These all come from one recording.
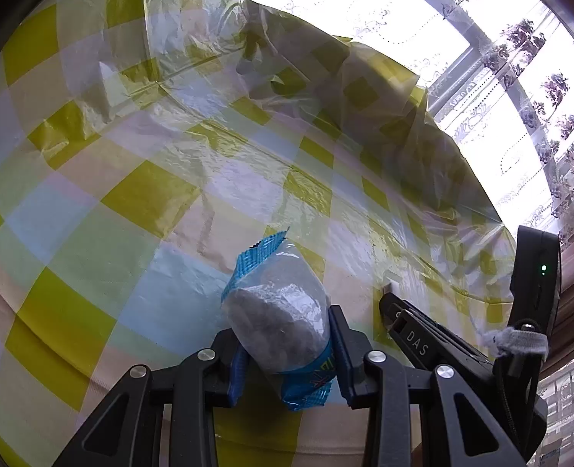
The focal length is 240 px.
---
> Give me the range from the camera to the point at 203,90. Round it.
It's roughly 0.25 metres from the lens.
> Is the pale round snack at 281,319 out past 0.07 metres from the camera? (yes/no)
Yes.
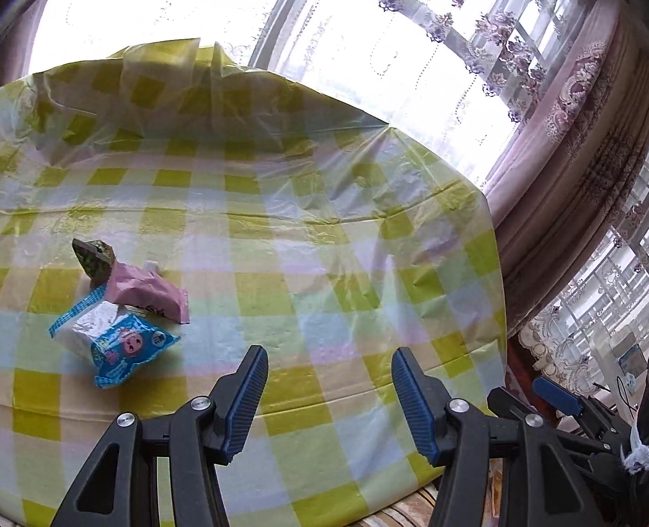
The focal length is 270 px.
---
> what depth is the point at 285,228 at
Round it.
Somewhere near 0.36 metres.
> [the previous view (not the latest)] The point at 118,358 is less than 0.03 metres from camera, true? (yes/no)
No.
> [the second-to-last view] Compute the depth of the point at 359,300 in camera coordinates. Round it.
Around 0.18 metres.
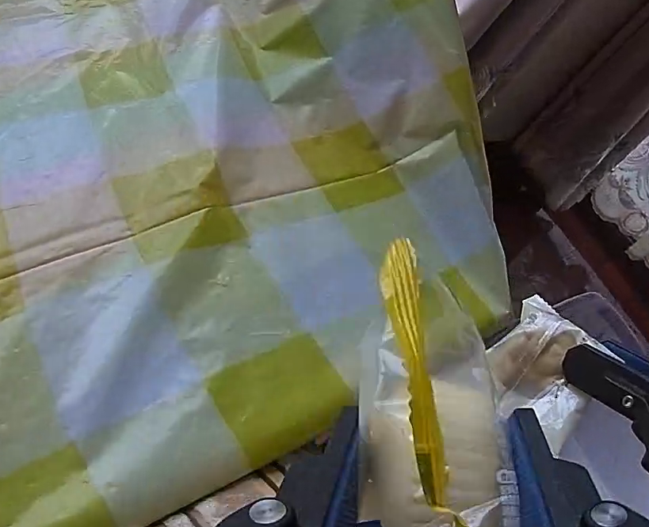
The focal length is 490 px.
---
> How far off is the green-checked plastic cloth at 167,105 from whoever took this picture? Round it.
The camera is 0.26 metres from the green-checked plastic cloth at 167,105.
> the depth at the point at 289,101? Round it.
0.30 metres or so.
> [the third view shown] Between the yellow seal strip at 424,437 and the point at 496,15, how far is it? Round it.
They're about 1.03 metres apart.
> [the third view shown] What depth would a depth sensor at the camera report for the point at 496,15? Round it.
Roughly 0.90 metres from the viewpoint.
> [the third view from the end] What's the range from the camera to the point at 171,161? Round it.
Somewhere near 0.17 metres.
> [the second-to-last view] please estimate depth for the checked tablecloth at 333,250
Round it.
Close to 0.36 metres.
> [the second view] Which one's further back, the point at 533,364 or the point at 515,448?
The point at 533,364 is more distant.
